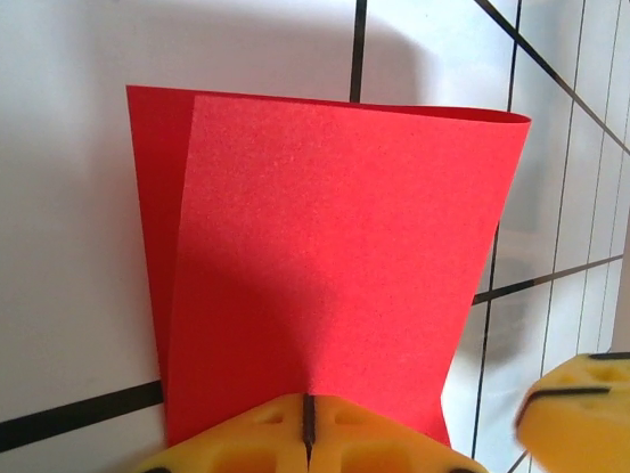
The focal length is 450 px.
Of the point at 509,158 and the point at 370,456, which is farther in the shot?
the point at 509,158

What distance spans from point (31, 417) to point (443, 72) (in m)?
0.113

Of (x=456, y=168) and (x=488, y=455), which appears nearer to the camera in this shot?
(x=456, y=168)

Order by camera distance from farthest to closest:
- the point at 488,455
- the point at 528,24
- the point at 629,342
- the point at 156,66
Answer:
the point at 629,342 > the point at 488,455 > the point at 528,24 > the point at 156,66

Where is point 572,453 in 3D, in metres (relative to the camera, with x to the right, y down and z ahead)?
(0.068, 0.057, 0.118)

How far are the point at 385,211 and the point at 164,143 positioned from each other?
43 mm

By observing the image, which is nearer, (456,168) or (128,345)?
(128,345)

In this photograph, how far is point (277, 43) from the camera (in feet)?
0.242

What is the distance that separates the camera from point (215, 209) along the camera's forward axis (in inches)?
2.59

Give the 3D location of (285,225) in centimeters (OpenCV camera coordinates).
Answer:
(-0.5, -0.2, 7.4)

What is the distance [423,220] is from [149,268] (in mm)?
54

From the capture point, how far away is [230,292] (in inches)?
2.85

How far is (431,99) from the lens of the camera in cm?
11.4

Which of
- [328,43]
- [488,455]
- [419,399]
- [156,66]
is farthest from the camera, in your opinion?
[488,455]

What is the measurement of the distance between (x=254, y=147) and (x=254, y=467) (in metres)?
0.050

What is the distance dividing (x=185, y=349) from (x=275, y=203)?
0.088ft

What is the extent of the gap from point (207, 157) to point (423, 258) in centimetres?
5.3

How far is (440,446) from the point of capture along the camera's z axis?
7.0 centimetres

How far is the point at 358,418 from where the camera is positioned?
0.257ft

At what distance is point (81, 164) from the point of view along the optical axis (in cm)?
5.3

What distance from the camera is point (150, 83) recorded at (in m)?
0.058

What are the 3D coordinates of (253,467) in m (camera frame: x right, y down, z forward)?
(-0.010, 0.037, 0.071)

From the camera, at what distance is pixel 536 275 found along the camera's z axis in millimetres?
203
